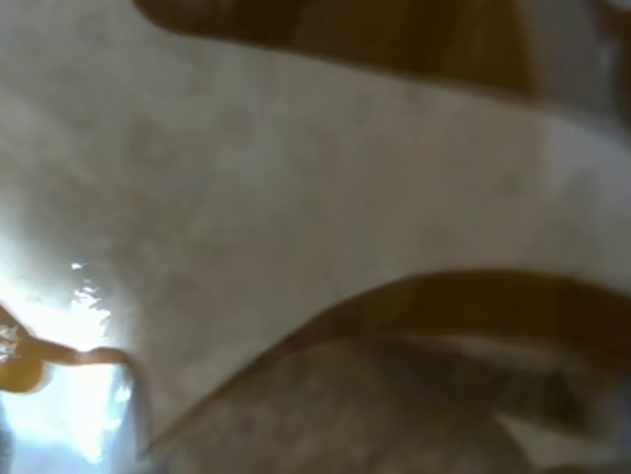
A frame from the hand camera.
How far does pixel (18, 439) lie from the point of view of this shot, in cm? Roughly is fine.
Around 9 cm

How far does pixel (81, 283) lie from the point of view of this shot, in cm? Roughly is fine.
Around 8 cm

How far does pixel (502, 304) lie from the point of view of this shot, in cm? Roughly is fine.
Around 9 cm

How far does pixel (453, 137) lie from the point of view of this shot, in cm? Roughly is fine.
Around 8 cm

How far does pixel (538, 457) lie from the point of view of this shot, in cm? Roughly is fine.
Around 10 cm

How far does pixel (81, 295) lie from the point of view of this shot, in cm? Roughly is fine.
Around 8 cm

